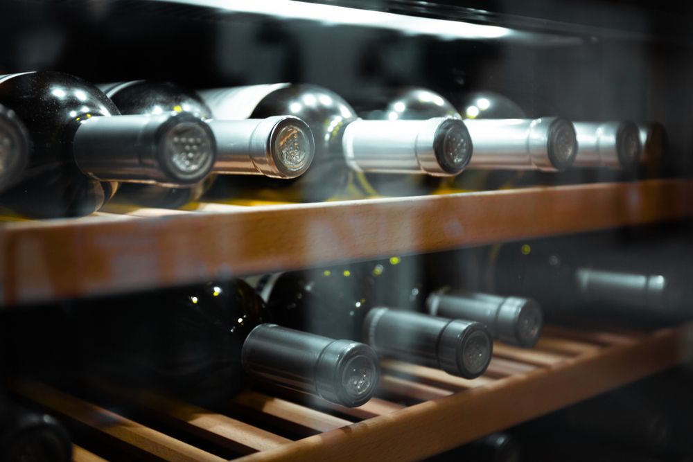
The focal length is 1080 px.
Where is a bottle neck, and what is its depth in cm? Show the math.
Pixel: (145, 148)
Opposite edges: (72, 147), (215, 151)
Apparent size = √((215 − 72)² + (151 − 147)²) = 143 px
True size ≈ 5.9 cm
Distance = focal length × true size / apparent size = 1080 × 5.9 / 143 = 44.6 cm
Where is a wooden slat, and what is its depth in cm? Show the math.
Pixel: (208, 423)
Opposite edges: (129, 395), (331, 429)
Apparent size = √((331 − 129)² + (429 − 395)²) = 205 px
True size ≈ 10.5 cm
Distance = focal length × true size / apparent size = 1080 × 10.5 / 205 = 55.3 cm
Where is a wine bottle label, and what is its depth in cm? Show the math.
Pixel: (238, 100)
Opposite edges: (208, 105), (290, 84)
Apparent size = √((290 − 208)² + (105 − 84)²) = 85 px
True size ≈ 4.4 cm
Distance = focal length × true size / apparent size = 1080 × 4.4 / 85 = 55.9 cm
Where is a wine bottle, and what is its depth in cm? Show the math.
Pixel: (345, 140)
Opposite edges: (214, 115), (466, 163)
Apparent size = √((466 − 214)² + (163 − 115)²) = 257 px
True size ≈ 13.3 cm
Distance = focal length × true size / apparent size = 1080 × 13.3 / 257 = 55.9 cm
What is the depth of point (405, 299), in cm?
66.7
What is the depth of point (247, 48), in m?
0.62
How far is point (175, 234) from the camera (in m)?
0.46
